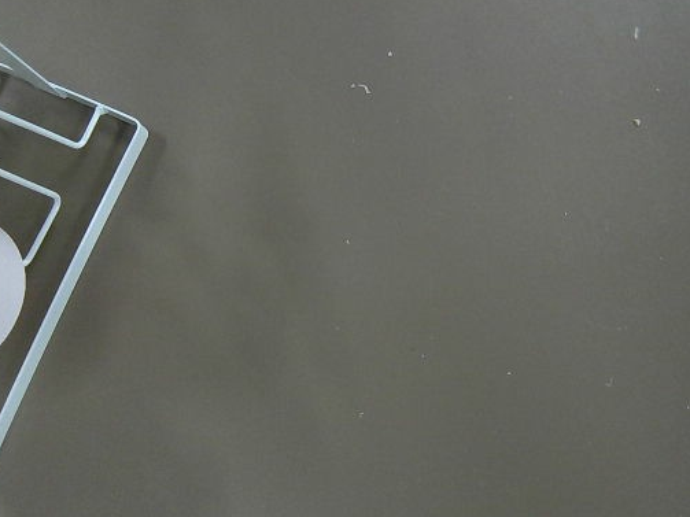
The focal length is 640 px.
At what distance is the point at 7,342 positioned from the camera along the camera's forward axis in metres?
0.352

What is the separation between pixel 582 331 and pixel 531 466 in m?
0.078

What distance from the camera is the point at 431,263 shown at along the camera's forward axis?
1.167 feet

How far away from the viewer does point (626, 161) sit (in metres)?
0.362

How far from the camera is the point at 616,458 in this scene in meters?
0.341

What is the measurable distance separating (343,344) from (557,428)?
0.405 ft

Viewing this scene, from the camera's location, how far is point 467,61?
371mm

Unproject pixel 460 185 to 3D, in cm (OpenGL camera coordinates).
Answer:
(6.5, 4.1, -36.1)

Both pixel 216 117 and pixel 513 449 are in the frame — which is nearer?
pixel 513 449

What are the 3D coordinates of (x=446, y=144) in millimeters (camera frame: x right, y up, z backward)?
(58, 65, -365)

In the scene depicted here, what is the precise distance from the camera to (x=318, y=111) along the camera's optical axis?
36.8cm

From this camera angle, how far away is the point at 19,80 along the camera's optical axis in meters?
0.372

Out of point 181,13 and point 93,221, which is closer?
point 93,221

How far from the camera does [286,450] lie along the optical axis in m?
0.343

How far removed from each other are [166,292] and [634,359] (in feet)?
0.851

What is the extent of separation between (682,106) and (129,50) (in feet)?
1.063

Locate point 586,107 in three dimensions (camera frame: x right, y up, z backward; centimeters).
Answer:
(14.0, 8.8, -36.7)

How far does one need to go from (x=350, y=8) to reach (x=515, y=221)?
0.158 m

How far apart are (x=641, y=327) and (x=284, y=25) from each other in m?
0.266

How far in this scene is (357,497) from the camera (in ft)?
1.114
